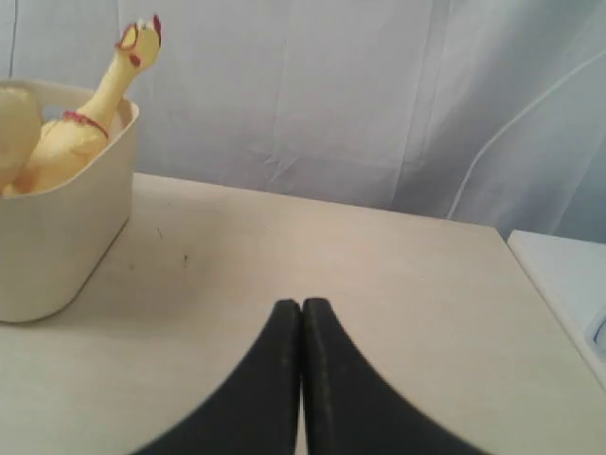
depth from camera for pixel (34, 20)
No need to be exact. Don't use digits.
Seventy centimetres.
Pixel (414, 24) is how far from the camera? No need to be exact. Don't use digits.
Sixty-five centimetres.
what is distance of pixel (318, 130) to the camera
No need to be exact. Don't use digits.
Seventy-three centimetres.
